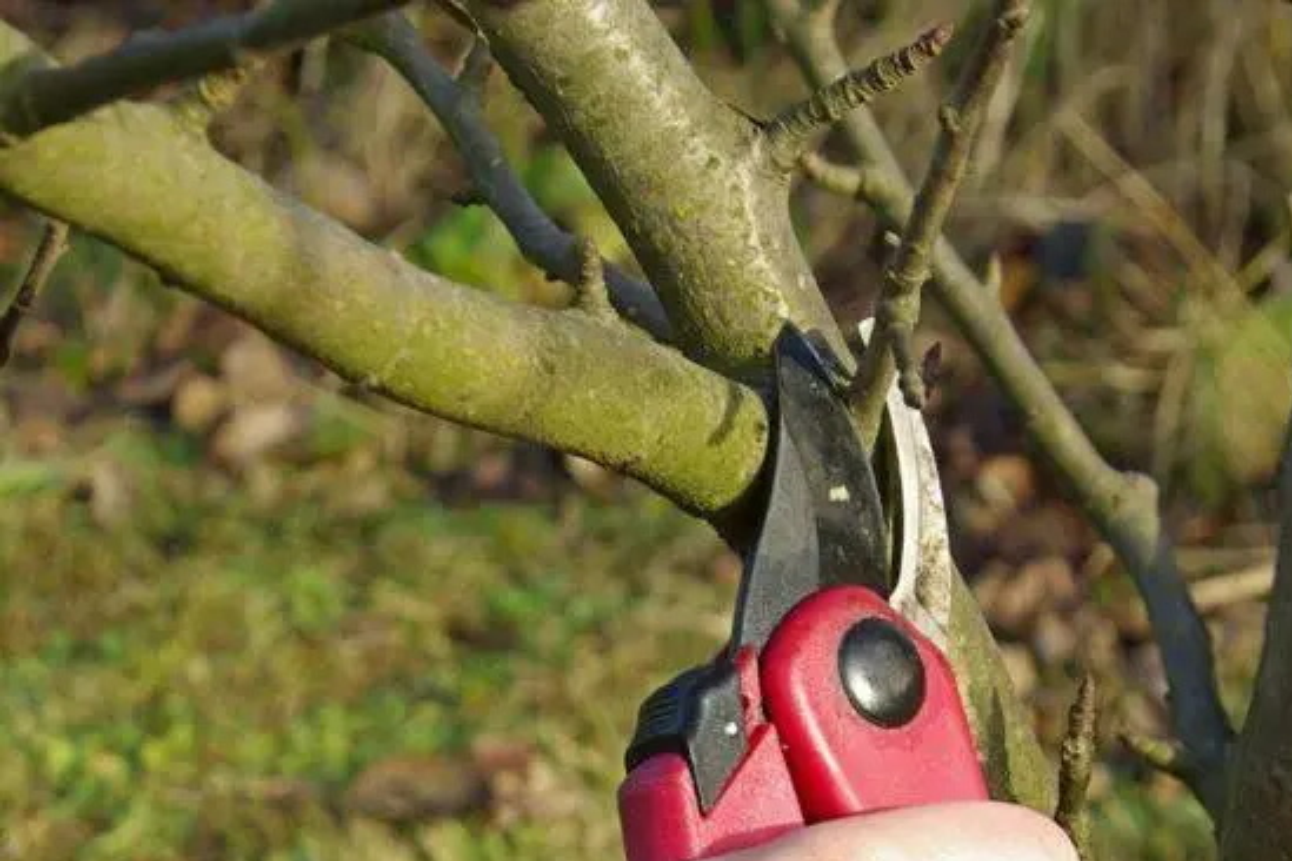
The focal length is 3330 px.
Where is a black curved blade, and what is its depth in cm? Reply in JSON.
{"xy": [810, 497], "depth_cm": 47.9}
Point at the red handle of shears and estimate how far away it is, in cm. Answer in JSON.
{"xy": [803, 749], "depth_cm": 46.5}
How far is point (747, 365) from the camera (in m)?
0.49
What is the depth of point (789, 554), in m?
0.48
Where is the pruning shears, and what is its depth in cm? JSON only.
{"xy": [813, 645], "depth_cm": 46.7}
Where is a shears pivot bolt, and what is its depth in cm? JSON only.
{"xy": [881, 673], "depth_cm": 46.8}
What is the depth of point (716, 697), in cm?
46.4
